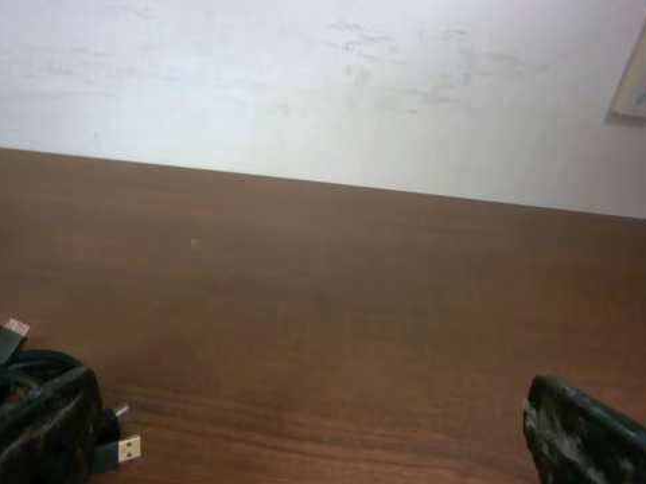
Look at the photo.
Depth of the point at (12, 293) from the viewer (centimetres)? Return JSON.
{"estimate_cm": 36.4}
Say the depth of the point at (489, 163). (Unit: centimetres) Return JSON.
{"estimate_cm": 59.8}
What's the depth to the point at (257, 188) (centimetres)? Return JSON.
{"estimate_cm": 58.8}
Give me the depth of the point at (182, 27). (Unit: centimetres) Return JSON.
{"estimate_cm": 53.4}
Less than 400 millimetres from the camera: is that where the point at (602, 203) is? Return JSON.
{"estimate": false}
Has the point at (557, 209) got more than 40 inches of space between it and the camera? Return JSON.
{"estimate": false}
